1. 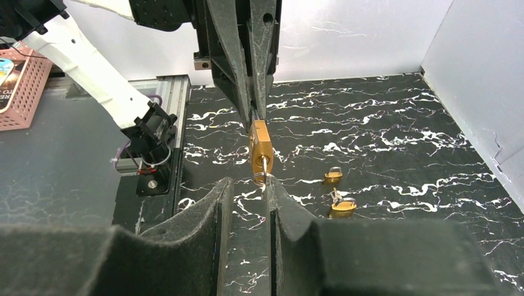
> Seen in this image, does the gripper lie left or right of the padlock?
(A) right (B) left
(B) left
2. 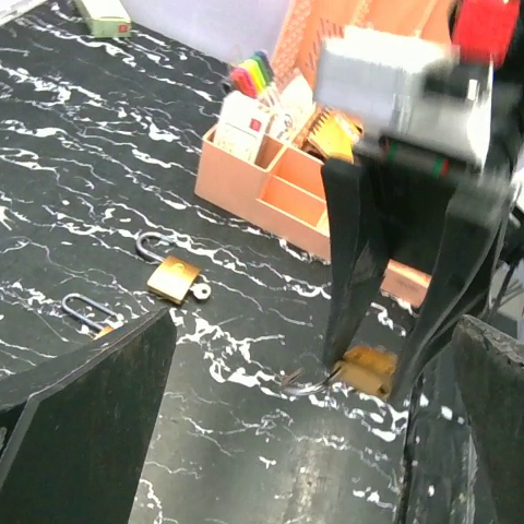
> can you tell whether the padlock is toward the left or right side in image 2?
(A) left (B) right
(A) left
